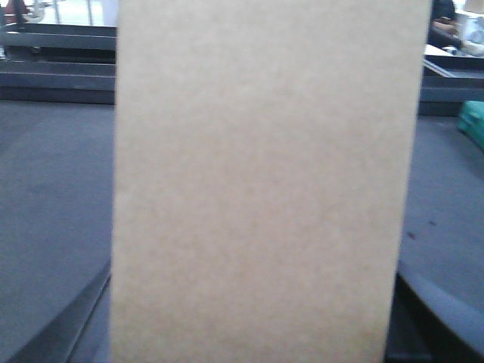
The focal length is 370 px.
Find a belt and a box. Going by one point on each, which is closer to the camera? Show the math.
Belt: pixel (54, 190), depth ~ 63.1 cm
Box: pixel (265, 182), depth ~ 7.9 cm
Compare the depths: 7.9 < 63.1
Closer to the camera: box
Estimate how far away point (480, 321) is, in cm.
6.9
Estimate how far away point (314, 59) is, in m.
0.07
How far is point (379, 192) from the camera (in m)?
0.08
